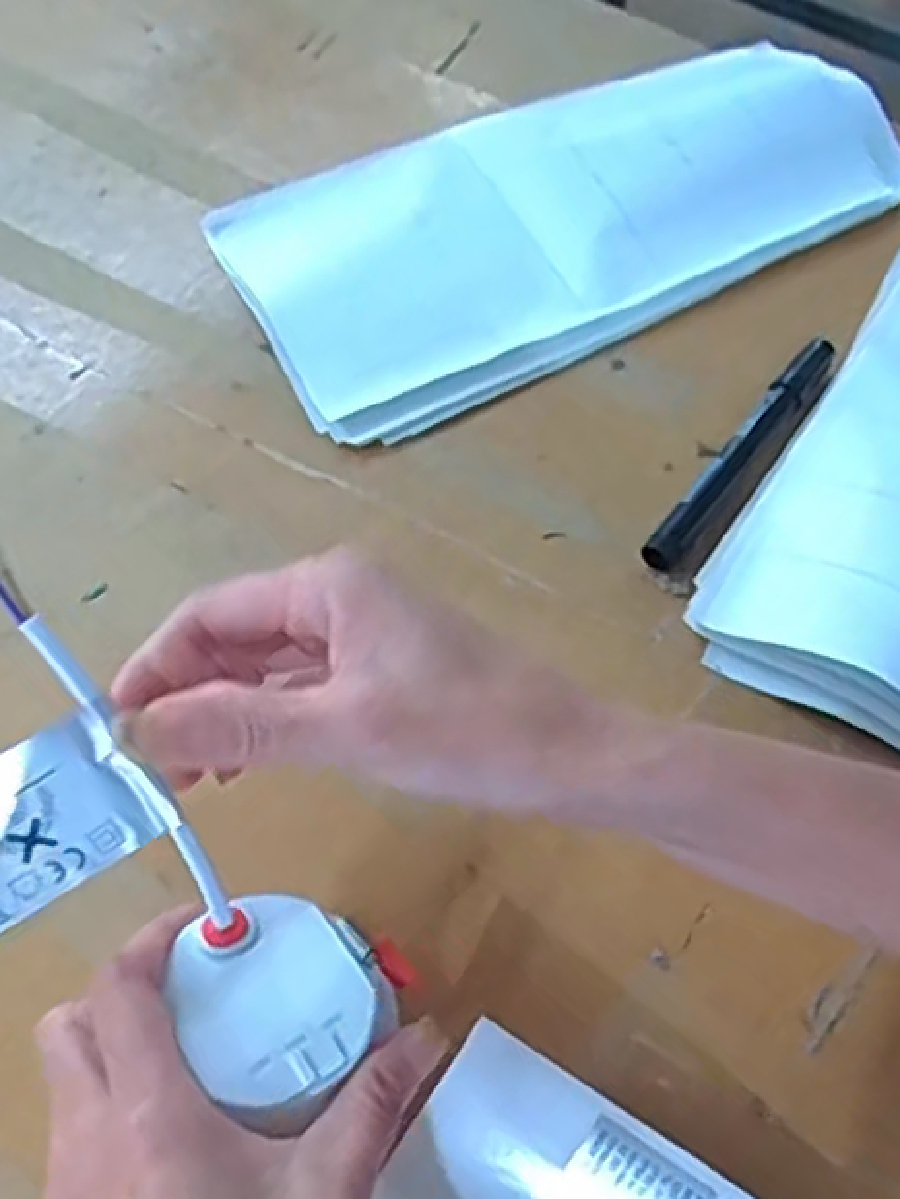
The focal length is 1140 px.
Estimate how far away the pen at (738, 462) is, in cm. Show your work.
Edge pixels: (824, 338), (659, 575)
Real size across the line of sight: about 11.7 cm
Size in the image = sqrt((824 - 659)^2 + (575 - 338)^2) = 289 px
Depth = focal length * real size / size in the image = 1140 * 11.7 / 289 = 46.2 cm
